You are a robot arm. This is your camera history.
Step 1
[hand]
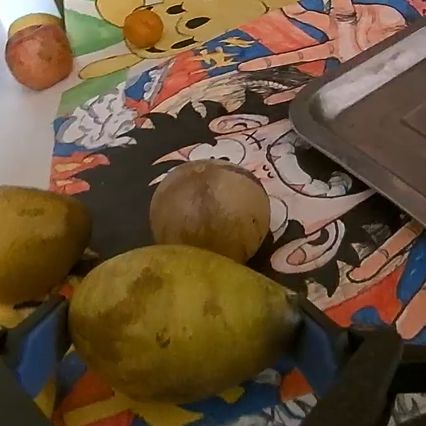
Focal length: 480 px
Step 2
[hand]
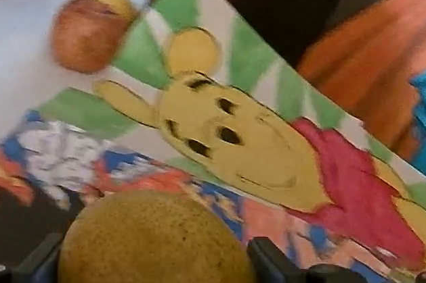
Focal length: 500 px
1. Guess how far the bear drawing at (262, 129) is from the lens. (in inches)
18.5
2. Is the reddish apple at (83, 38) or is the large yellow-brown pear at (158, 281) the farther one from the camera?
reddish apple
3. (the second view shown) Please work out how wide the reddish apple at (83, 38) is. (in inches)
2.3
